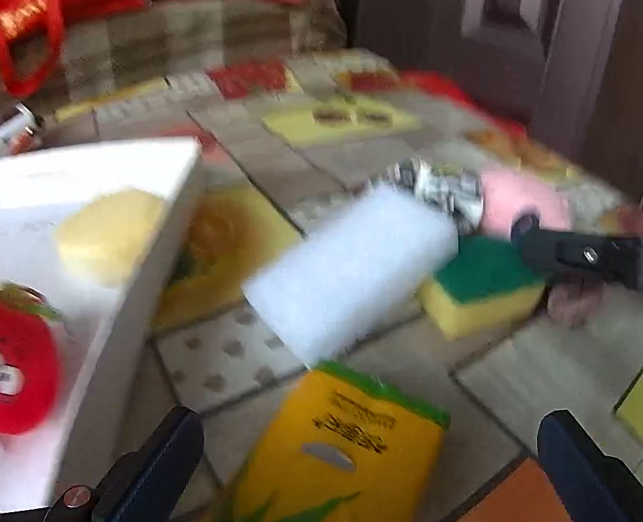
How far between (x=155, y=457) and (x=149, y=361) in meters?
0.09

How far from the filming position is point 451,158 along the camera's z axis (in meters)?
0.35

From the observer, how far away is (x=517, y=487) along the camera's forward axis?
0.12 metres

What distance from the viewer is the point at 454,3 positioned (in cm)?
71.1

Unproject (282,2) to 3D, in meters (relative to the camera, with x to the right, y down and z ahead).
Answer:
(-0.082, -0.459, 0.614)

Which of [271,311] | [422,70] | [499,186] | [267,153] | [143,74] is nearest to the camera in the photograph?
[271,311]

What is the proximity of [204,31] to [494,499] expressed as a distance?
73.7 cm

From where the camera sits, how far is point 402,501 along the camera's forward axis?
0.322 feet

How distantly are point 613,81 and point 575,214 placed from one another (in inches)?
11.74

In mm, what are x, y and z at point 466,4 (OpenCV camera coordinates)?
(280, -549, 690)

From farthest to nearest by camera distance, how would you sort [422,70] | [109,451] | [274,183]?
[422,70] → [274,183] → [109,451]

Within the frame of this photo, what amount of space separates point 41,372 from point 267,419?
90 millimetres

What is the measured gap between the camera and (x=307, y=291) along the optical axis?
165 millimetres

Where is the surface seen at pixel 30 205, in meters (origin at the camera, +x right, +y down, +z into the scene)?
(-0.227, -0.049, 0.254)

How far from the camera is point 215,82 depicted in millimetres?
484

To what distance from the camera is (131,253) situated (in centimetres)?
19.5

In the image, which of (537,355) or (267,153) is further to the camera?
(267,153)

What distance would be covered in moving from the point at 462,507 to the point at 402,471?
37 mm

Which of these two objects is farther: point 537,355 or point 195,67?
point 195,67

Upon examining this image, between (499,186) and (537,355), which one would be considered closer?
(537,355)

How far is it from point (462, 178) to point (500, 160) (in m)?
0.15

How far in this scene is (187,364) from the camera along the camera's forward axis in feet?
0.54

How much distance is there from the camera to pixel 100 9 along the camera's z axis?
50.4 cm
